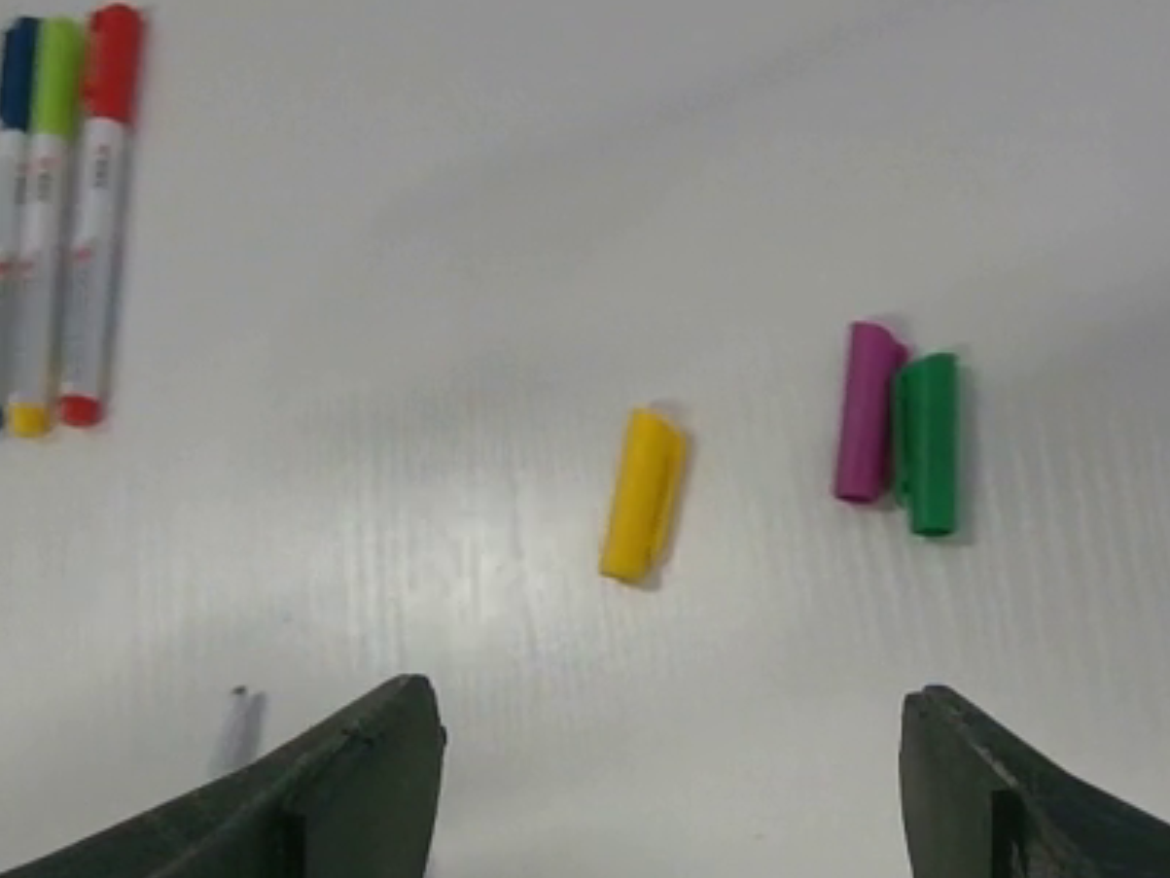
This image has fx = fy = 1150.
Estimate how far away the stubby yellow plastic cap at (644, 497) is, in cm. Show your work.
Physical size ≈ 4.3 cm
Endpoints: (627, 584), (662, 413)
Size in pixels = √((662 - 627)² + (584 - 413)²) = 175 px
Depth = focal length × physical size / size in pixels = 1150 × 4.3 / 175 = 28.3 cm
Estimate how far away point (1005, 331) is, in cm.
26.8
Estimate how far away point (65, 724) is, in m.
0.328
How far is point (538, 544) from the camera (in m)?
0.294
